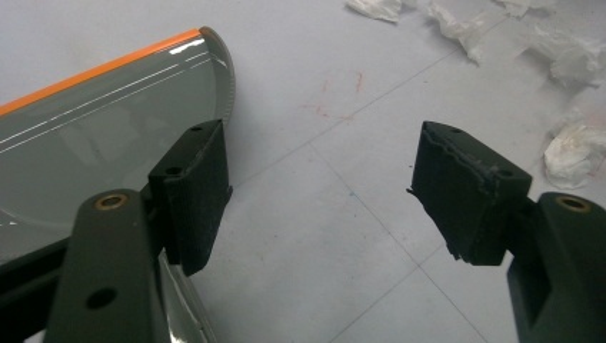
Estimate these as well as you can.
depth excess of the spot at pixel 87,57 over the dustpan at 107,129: 0.033 meters
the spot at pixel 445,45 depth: 0.227 meters
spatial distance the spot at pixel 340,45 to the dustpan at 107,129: 0.170 meters
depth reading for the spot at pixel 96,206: 0.073 meters
